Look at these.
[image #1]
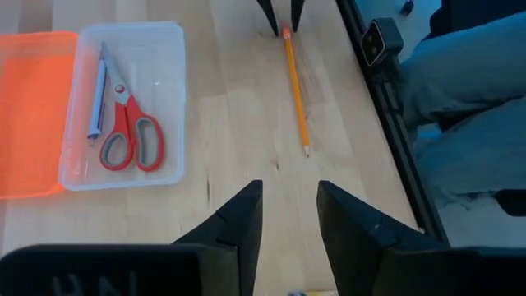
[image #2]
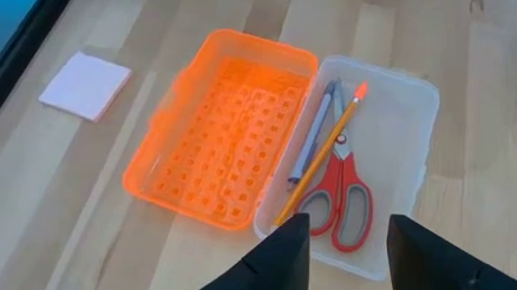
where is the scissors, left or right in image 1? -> left
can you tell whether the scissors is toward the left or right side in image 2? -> right
